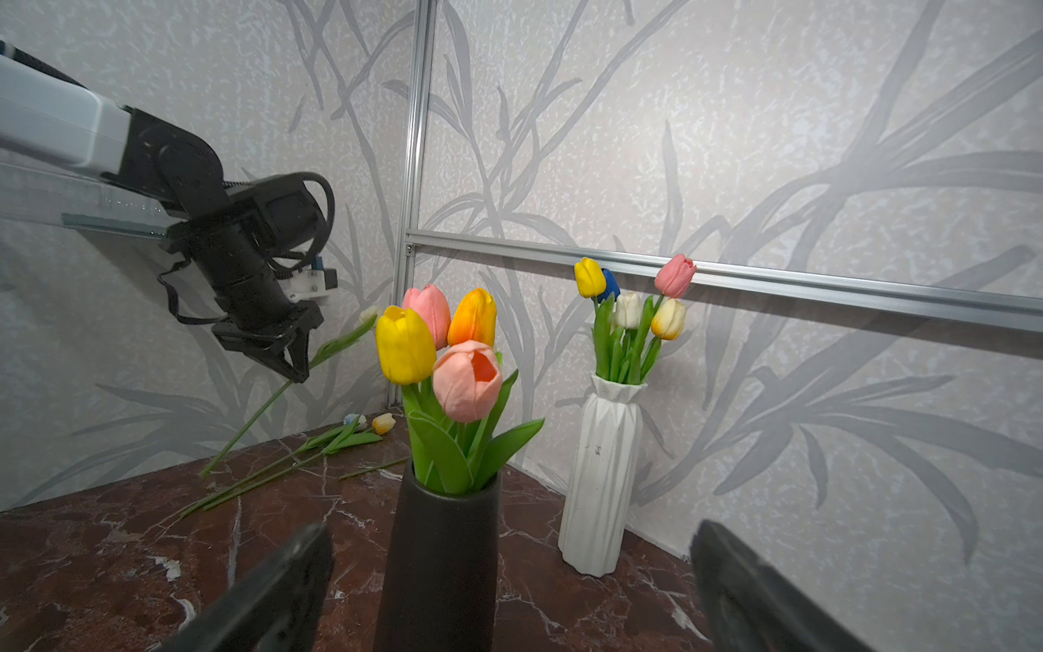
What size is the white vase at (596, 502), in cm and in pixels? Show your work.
True size ≈ 23.9 cm
Opposite edges: (583, 572), (619, 384)
Size in pixels = √((619 − 583)² + (572 − 384)²) = 191 px
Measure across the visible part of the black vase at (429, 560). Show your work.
True size ≈ 7.8 cm
Opposite edges: (386, 557), (497, 567)
Size in pixels = √((497 − 386)² + (567 − 557)²) = 111 px
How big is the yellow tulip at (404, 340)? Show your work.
True size ≈ 4.3 cm
Opposite edges: (397, 307), (413, 382)
Size in pixels = √((413 − 397)² + (382 − 307)²) = 77 px
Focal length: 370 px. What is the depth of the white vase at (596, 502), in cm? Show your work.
Distance from the camera = focal length × true size / size in pixels = 370 × 23.9 / 191 = 46.3 cm
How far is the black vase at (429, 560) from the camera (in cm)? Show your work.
Distance from the camera = focal length × true size / size in pixels = 370 × 7.8 / 111 = 26.0 cm
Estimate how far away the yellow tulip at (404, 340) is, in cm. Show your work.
Distance from the camera = focal length × true size / size in pixels = 370 × 4.3 / 77 = 20.7 cm
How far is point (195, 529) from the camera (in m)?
0.459
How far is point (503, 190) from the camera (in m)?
0.747
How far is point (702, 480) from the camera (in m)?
0.553
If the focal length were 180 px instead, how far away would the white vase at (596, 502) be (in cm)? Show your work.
Distance from the camera = focal length × true size / size in pixels = 180 × 23.9 / 191 = 22.5 cm
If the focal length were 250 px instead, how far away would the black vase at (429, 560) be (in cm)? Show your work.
Distance from the camera = focal length × true size / size in pixels = 250 × 7.8 / 111 = 17.6 cm
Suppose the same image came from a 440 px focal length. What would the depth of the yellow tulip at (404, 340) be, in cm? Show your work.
Distance from the camera = focal length × true size / size in pixels = 440 × 4.3 / 77 = 24.6 cm
